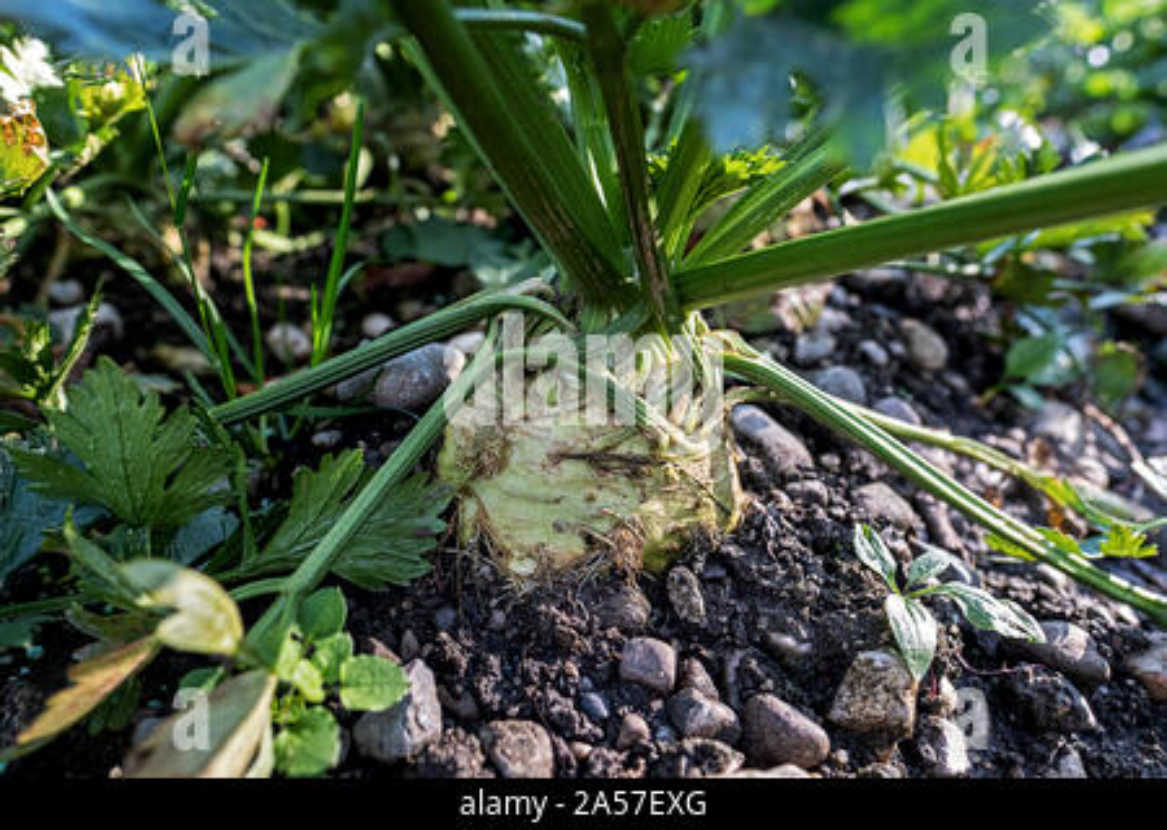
[request] what is distance of the green stalk at column 379, row 354 to the camera
I need it in m.
[reply] 0.489
[request] Actual length of the pebble at column 1067, row 652, please. I need it in m.
[reply] 0.039
[request] Let me know the depth of the pebble at column 1067, row 652. I need it in m.
[reply] 0.501
[request] distance from the pebble at column 1067, row 652 to the green stalk at column 379, row 354? I need it in m.
[reply] 0.271
